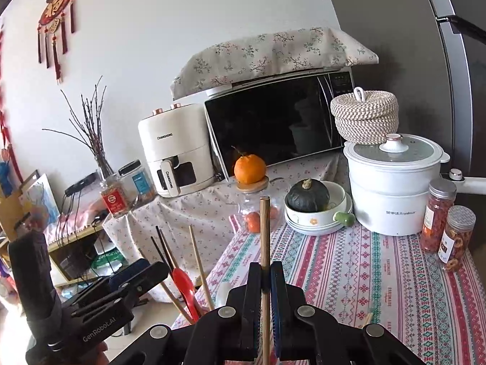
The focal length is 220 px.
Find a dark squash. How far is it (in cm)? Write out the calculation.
Pixel: (308, 195)
Endpoints: (286, 195), (329, 195)
Span in pixels = 329 − 286 = 43 px
Physical span ≈ 10.1 cm
Depth = focal length × physical span ÷ span in pixels = 220 × 10.1 ÷ 43 = 51.7 cm
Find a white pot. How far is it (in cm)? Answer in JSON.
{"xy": [392, 174], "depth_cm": 35.1}
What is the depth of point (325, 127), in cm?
62.9
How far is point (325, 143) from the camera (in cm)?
65.1
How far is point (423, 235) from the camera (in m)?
0.369
